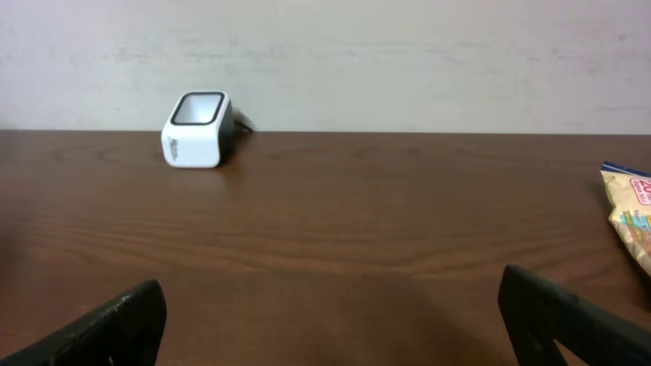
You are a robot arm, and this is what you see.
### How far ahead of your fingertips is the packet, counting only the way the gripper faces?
For the fingertips to be even with the packet, the arm must advance 27.1 centimetres.

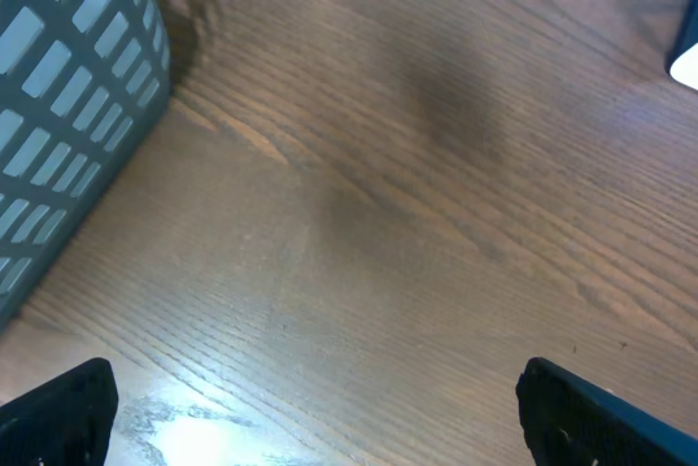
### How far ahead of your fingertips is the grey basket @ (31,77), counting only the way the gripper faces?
For the fingertips to be even with the grey basket, the arm must advance 11.7 centimetres.

